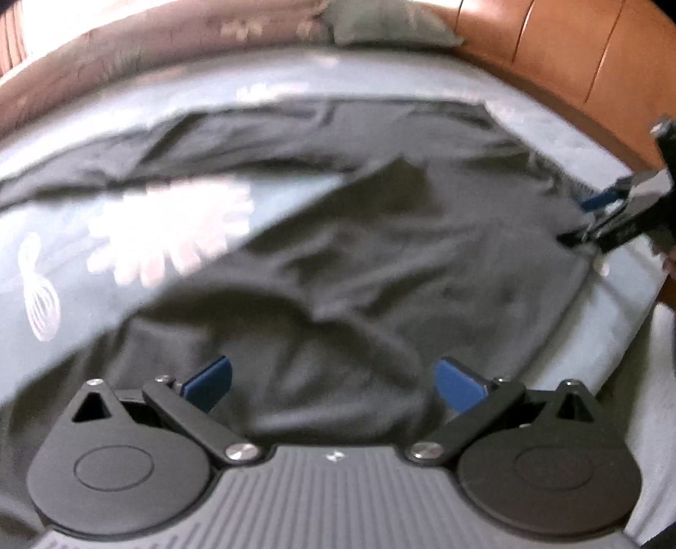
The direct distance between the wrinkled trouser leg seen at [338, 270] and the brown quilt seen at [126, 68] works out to 0.880 m.
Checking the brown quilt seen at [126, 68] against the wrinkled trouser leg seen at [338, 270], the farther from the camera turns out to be the brown quilt.
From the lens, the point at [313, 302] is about 0.178 m away.
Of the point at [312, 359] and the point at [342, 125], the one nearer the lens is the point at [312, 359].
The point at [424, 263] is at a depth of 0.208 m.
